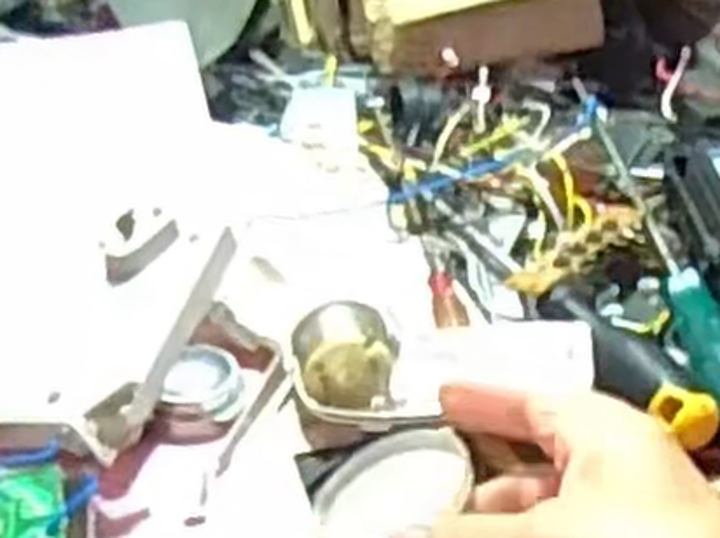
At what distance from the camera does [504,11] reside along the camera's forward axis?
71.9cm

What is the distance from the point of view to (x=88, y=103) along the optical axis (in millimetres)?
662

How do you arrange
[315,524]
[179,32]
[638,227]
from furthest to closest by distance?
[179,32] → [638,227] → [315,524]

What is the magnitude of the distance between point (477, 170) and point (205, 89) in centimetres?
14.9

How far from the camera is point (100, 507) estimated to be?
0.459 m

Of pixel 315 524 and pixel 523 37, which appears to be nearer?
pixel 315 524

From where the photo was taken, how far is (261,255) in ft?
1.844

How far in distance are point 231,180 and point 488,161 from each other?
124mm

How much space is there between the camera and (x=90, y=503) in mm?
444

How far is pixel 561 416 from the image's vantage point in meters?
0.407

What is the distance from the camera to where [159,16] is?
0.711 metres

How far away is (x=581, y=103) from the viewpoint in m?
0.690

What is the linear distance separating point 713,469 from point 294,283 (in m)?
0.191

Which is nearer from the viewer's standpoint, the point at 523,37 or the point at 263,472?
the point at 263,472

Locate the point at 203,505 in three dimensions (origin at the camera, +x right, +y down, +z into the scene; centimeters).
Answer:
(-5.3, 8.1, 46.0)

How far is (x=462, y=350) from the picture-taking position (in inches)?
20.25

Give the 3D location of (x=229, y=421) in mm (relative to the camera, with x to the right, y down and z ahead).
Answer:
(-47, 56, 486)

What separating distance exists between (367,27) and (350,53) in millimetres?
24

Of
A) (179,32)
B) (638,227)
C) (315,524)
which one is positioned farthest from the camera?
(179,32)

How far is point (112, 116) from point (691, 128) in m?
0.300

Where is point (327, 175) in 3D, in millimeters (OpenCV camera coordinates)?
(-15, -45, 623)

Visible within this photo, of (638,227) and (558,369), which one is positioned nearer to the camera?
(558,369)

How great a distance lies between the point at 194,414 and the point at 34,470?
65 mm
